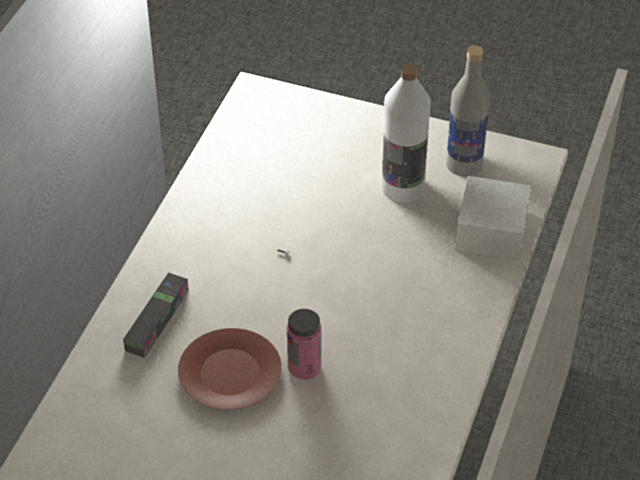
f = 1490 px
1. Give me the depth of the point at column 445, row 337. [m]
2.76 m
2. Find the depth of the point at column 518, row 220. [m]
2.86 m
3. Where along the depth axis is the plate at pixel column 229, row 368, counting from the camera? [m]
2.70 m
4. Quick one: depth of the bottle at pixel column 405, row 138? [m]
2.87 m
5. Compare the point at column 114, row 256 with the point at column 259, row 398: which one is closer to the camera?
the point at column 259, row 398
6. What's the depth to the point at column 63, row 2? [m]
2.85 m
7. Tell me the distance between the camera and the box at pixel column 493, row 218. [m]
2.86 m
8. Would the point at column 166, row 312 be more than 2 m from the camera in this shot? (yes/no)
yes
